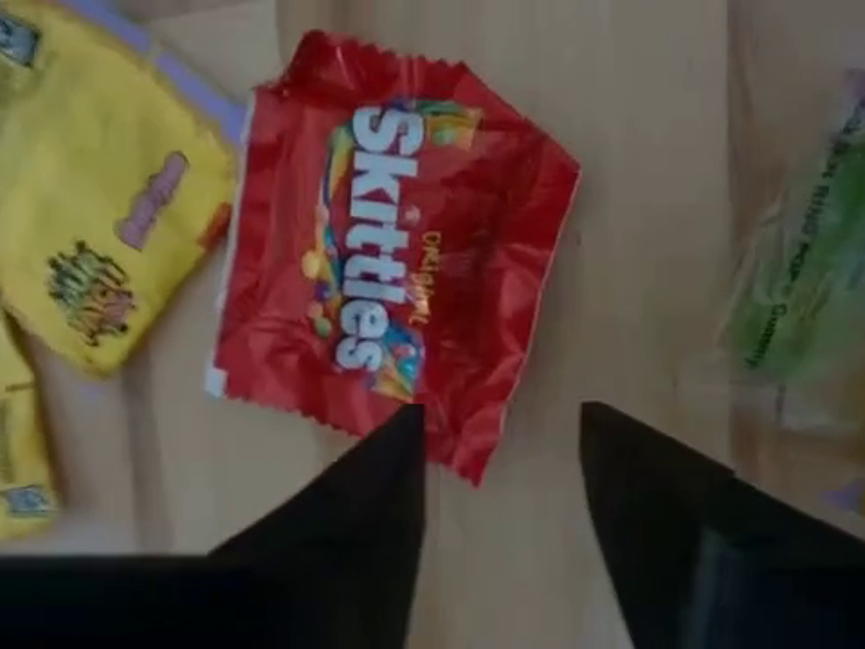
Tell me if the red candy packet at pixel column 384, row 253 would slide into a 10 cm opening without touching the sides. yes
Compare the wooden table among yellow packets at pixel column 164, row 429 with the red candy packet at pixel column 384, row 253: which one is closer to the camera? the red candy packet
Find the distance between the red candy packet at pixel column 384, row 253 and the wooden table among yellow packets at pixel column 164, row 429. 0.079 m
